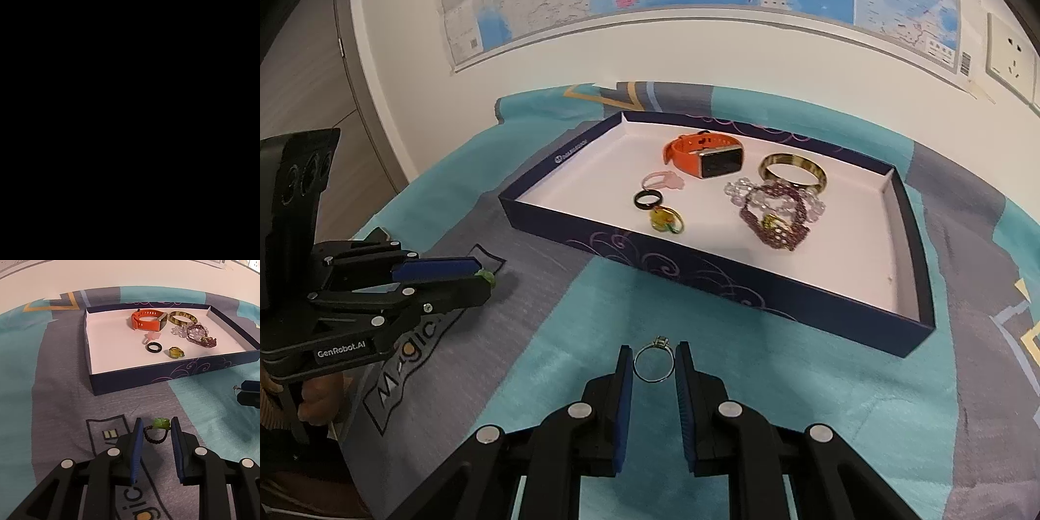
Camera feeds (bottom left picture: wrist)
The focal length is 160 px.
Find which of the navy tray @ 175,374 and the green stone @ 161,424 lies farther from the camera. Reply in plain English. For the navy tray @ 175,374 versus the green stone @ 161,424, the deeper object is the navy tray.
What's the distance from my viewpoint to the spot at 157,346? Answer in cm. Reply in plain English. The distance from the camera to the spot at 157,346 is 22.5 cm.
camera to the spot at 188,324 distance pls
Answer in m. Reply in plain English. Looking through the camera, the spot at 188,324 is about 0.255 m away.
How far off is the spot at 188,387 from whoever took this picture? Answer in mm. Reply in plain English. The distance between the lens and the spot at 188,387 is 179 mm.
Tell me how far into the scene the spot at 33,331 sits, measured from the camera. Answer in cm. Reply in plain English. In camera coordinates, the spot at 33,331 has a depth of 26.8 cm.
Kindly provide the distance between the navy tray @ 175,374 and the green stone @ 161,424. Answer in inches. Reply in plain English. The straight-line distance between the navy tray @ 175,374 and the green stone @ 161,424 is 3.1 in.
